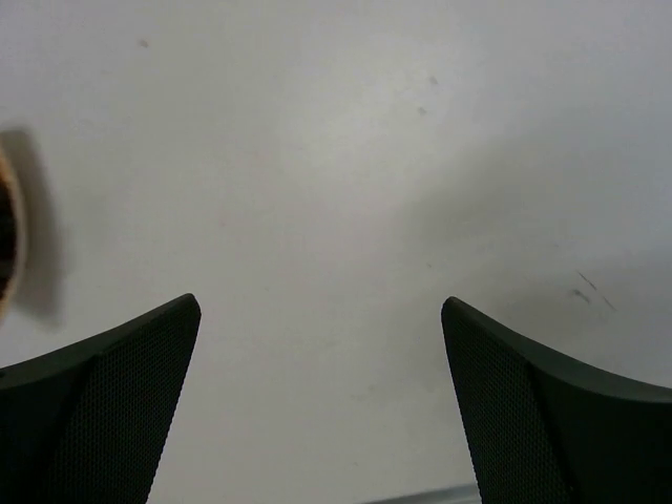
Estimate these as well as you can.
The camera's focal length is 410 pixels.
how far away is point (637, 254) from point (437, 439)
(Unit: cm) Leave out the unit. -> 21.0
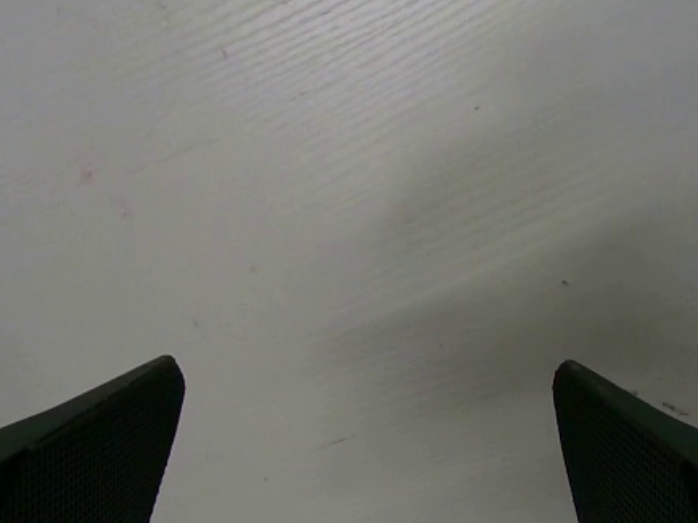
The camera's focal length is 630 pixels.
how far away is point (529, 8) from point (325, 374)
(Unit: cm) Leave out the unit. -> 15.4
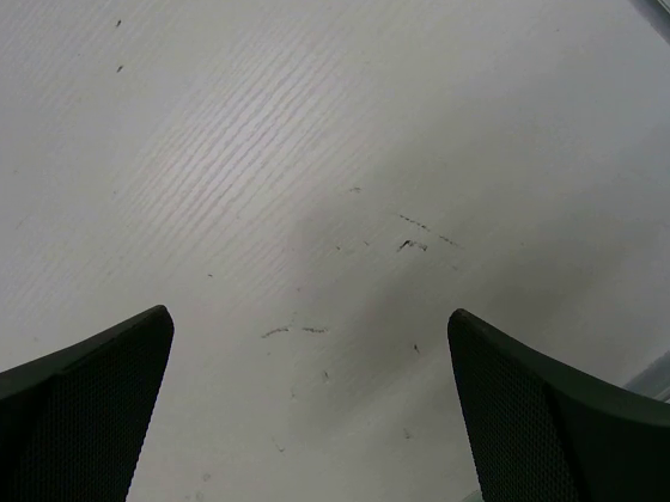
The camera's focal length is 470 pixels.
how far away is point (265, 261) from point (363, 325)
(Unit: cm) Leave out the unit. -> 6.2
